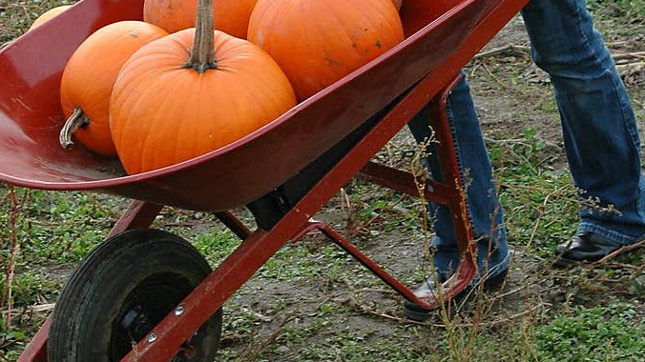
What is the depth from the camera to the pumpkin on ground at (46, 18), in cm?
497.3
